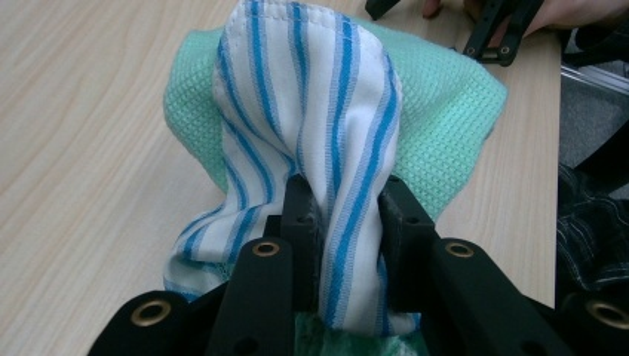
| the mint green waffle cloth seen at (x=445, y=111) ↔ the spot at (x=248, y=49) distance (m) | 0.07 |
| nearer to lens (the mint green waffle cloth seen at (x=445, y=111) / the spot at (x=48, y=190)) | mint green waffle cloth seen at (x=445, y=111) |
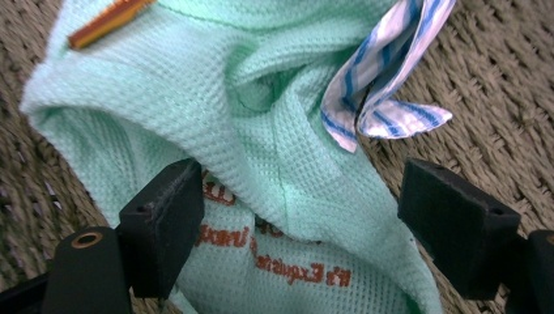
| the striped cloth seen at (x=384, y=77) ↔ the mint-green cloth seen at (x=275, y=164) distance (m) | 0.05 |
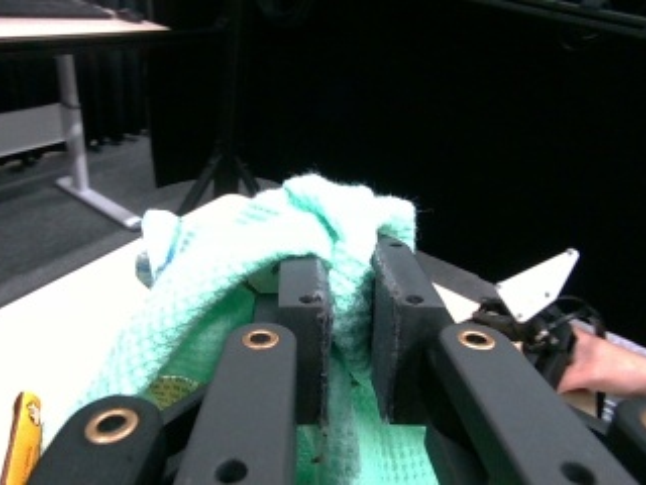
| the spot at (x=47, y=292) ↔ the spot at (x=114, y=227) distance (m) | 1.37 |
